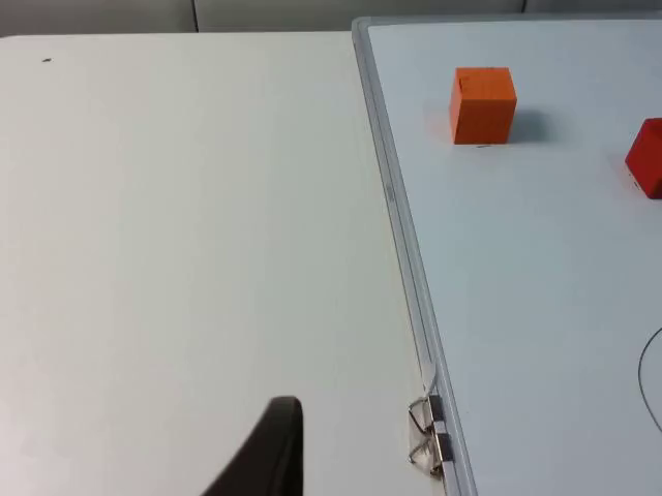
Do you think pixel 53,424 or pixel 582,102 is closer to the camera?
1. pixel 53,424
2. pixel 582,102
1
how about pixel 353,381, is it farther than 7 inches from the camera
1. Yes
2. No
1
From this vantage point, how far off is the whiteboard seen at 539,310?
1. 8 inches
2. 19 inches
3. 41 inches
2
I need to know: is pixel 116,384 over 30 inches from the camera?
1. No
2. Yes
1
